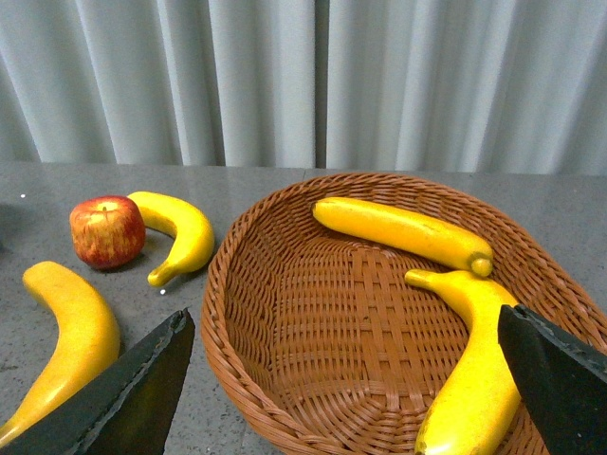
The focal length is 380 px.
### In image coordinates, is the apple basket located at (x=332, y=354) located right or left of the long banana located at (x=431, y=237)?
Left

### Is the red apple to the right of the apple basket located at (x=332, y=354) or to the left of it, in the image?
Left

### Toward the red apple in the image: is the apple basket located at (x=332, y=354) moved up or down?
Up

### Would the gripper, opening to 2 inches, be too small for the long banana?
No

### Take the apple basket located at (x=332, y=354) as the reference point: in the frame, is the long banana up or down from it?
Up

